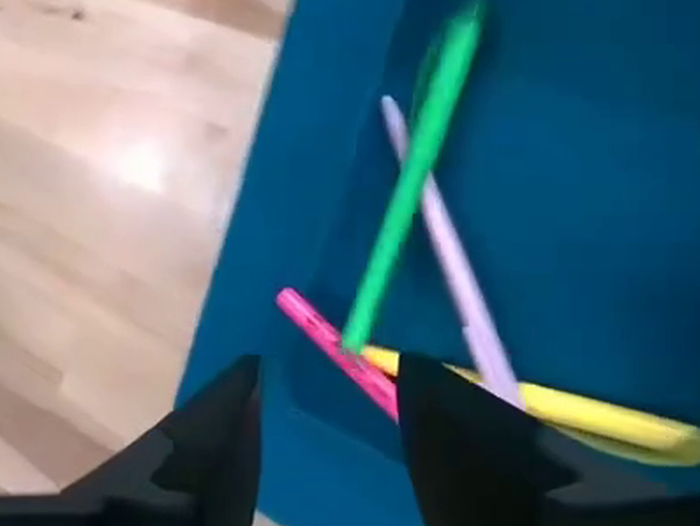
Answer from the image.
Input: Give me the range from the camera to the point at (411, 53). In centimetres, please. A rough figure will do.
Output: Roughly 23 cm.
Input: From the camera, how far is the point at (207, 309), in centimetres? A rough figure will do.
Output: 20 cm or so.
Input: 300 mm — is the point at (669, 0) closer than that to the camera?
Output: Yes
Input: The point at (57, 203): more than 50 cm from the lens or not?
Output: No
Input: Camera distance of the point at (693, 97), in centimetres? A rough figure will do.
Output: I'd say 20 cm.
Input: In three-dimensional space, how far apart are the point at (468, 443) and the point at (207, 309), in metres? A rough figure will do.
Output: Somewhere around 0.14 m.
